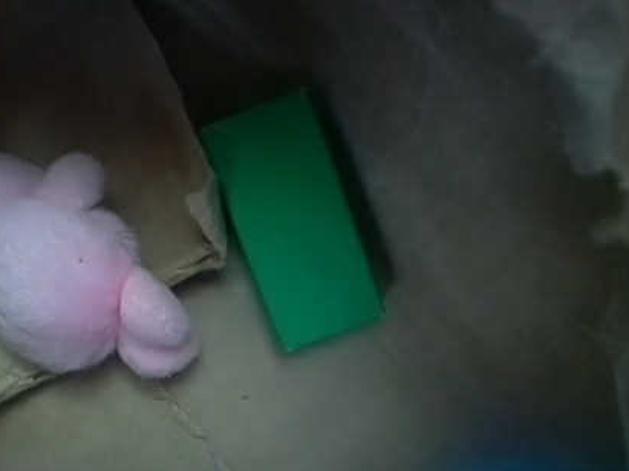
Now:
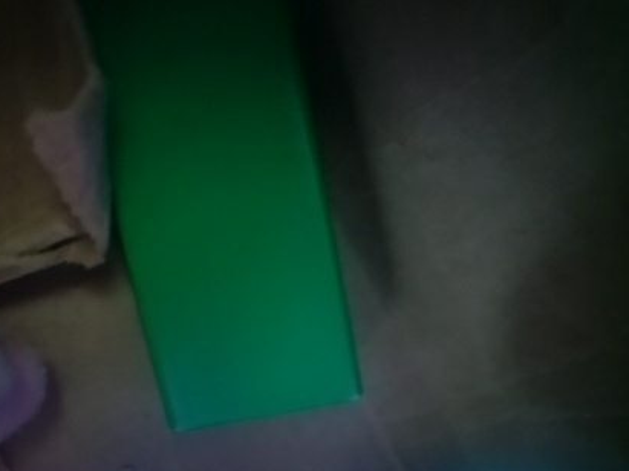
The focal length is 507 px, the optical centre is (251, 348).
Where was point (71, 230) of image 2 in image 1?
[207, 251]
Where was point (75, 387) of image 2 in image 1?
[211, 348]
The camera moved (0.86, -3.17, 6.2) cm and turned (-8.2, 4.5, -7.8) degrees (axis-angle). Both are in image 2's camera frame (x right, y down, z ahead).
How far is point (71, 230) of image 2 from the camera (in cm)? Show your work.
Same point in image 1: (207, 251)
Lens distortion: small
With the camera's turn undone = (207, 251) rotated by (8.2, -4.5, 7.8) degrees = (183, 164)
Disparity in x = 183 - 71 = 112 px
Pixels from centre = 183 - 251 = -68 px
Depth = (focal length * move right - pixels from centre * move ahead) / disparity = (507 * 0.86 - (-68) * 6.2) / 112 = (436.02 - (-421.6)) / 112 = 857.62 / 112 = 7.7 cm
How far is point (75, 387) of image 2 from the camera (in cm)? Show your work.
Same point in image 1: (211, 348)
Lens distortion: small
With the camera's turn undone = (211, 348) rotated by (8.2, -4.5, 7.8) degrees = (175, 266)
Disparity in y = 266 - 387 = -121 px
Pixels from centre = 266 - 348 = -82 px
Depth = (focal length * move down - pixels from centre * move ahead) / disparity = (507 * (-3.17) - (-82) * 6.2) / (-121) = (-1607.19 - (-508.4)) / (-121) = -1098.79 / (-121) = 9.1 cm
